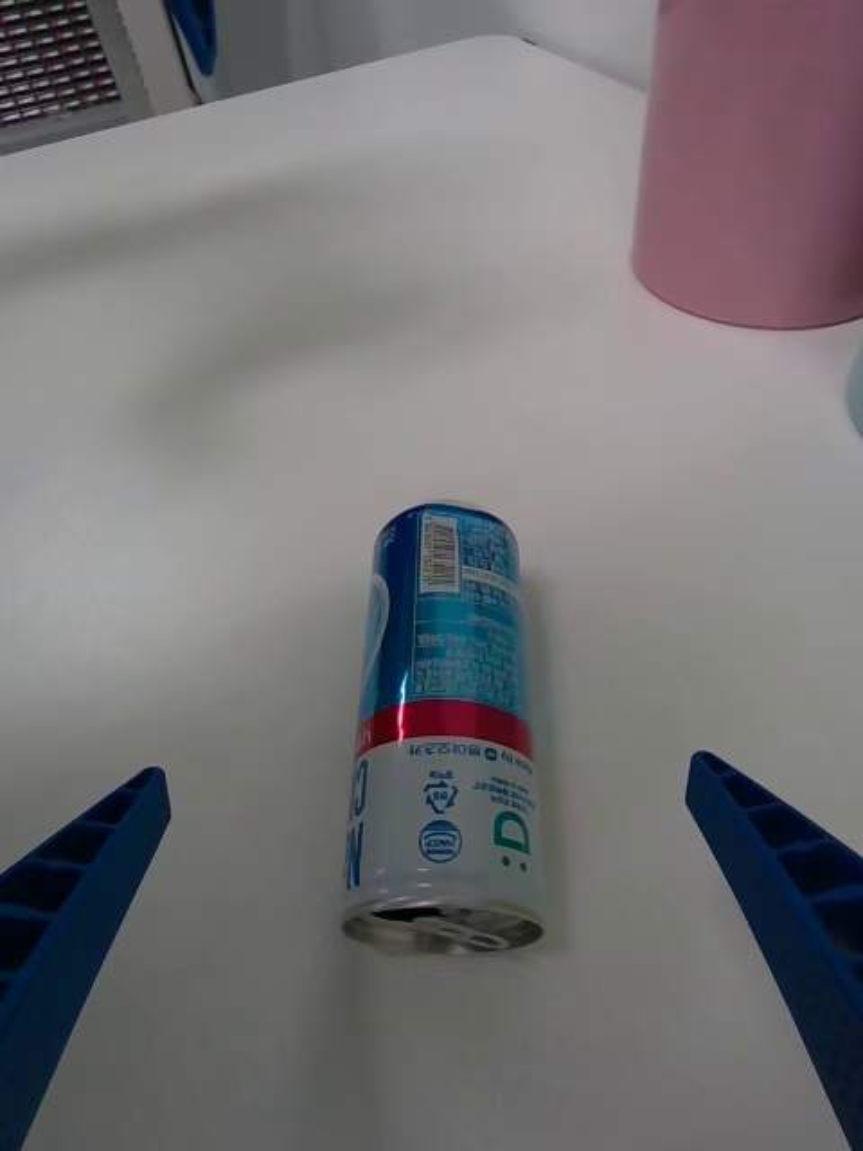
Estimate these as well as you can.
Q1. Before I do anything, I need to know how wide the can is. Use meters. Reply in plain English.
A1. A grasp on the can requires a jaw opening of about 0.049 meters.

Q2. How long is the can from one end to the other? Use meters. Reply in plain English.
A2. At its longest, the can measures roughly 0.136 meters.

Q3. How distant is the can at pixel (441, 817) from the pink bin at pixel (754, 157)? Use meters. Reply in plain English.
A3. As the crow flies, the pink bin at pixel (754, 157) to the can at pixel (441, 817) is 0.324 meters.

